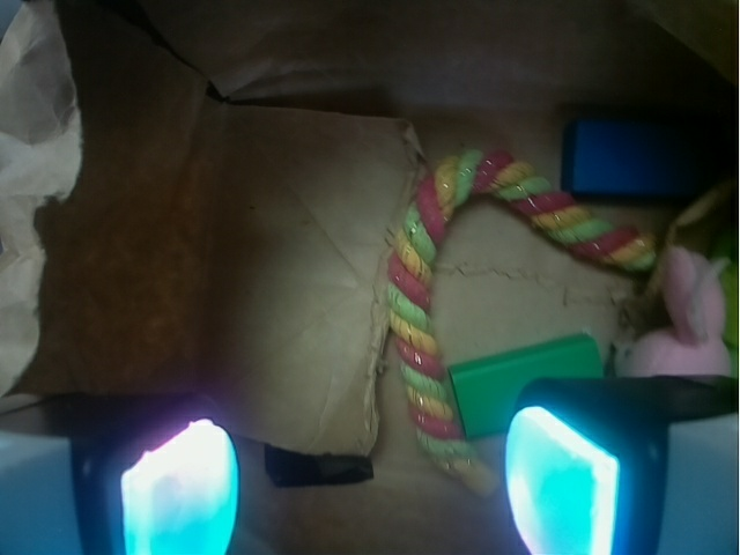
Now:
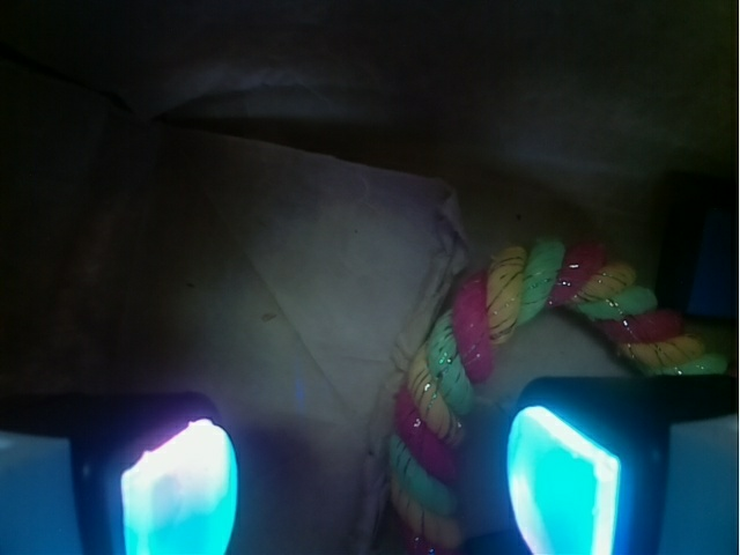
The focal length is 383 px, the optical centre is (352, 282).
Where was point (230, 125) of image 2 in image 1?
[270, 101]
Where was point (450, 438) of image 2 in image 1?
[422, 276]
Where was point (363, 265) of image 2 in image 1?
[363, 183]
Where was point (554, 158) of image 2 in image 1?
[481, 103]
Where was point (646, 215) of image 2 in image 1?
[548, 134]
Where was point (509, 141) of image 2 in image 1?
[449, 94]
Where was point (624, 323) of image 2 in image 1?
[530, 200]
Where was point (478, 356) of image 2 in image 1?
[433, 220]
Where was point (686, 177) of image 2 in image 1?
[572, 105]
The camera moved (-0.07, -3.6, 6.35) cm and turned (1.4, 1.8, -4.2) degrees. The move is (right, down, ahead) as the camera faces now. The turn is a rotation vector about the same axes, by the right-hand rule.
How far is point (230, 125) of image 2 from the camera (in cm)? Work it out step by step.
In image 1: (270, 101)
Lens distortion: small
With the camera's turn undone = (270, 101) rotated by (-1.4, -1.8, 4.2) degrees = (271, 105)
Disparity in x = 271 - 230 = 41 px
Pixels from centre = 271 - 352 = -81 px
Depth = (focal length × move right - pixels from centre × move ahead) / disparity = (383 × (-0.07) - (-81) × 6.35) / 41 = (-26.81 - (-514.35)) / 41 = 487.54 / 41 = 11.9 cm
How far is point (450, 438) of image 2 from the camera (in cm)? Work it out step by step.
In image 1: (422, 276)
Lens distortion: small
With the camera's turn undone = (422, 276) rotated by (-1.4, -1.8, 4.2) degrees = (410, 290)
Disparity in y = 290 - 438 = -148 px
Pixels from centre = 290 - 282 = 8 px
Depth = (focal length × move down - pixels from centre × move ahead) / disparity = (383 × (-3.6) - 8 × 6.35) / (-148) = (-1378.8 - 50.8) / (-148) = -1429.6 / (-148) = 9.7 cm
